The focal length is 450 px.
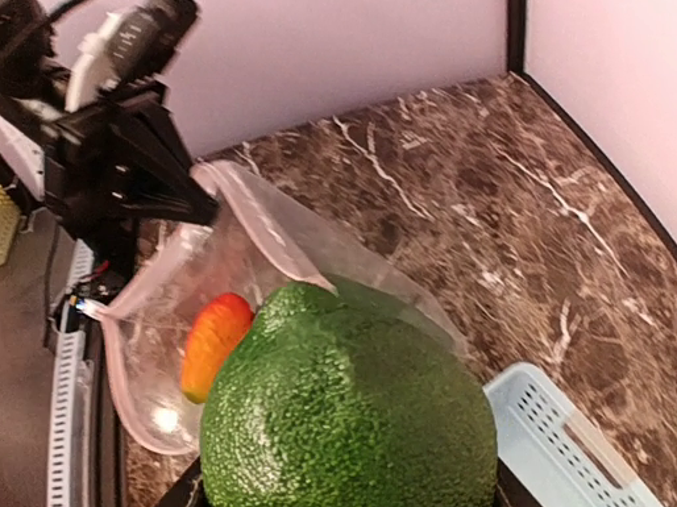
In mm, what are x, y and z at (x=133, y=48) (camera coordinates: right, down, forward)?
(-105, -104, 198)

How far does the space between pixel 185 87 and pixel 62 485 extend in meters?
0.62

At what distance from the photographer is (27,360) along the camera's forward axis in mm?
555

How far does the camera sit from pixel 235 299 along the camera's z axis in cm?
31.7

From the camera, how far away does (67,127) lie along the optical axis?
0.689 feet

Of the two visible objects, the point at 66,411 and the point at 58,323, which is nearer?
the point at 66,411

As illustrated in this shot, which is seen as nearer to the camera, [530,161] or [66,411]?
[66,411]

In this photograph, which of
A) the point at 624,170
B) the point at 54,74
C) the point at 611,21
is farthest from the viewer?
the point at 624,170

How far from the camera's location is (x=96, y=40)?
0.20 m

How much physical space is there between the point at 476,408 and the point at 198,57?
719 millimetres

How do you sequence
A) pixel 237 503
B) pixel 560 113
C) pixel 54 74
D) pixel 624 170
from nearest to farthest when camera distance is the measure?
pixel 237 503 < pixel 54 74 < pixel 624 170 < pixel 560 113

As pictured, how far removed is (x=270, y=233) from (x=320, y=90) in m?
0.59

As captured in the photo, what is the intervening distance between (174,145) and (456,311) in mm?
351

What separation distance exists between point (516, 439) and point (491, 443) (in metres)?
0.37

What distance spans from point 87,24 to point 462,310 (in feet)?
2.24

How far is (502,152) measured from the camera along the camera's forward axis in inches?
24.50

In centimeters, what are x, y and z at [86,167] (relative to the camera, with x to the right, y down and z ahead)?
(-14.8, -4.9, 23.4)

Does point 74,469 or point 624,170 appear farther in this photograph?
point 624,170

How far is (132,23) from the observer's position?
19.1 centimetres

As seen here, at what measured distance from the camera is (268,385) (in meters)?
0.07

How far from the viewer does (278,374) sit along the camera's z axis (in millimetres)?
75

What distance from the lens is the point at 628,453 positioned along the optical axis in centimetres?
34.7

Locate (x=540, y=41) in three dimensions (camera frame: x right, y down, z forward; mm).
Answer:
(354, -372, 678)
